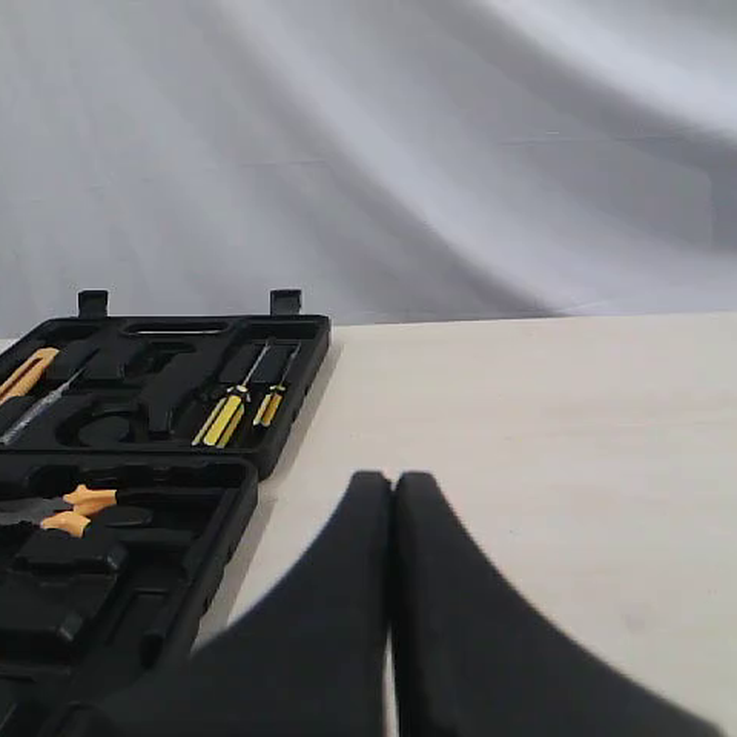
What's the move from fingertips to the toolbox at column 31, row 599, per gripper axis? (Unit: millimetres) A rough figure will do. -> left by 172 millimeters; down by 185 millimeters; forward by 216 millimeters
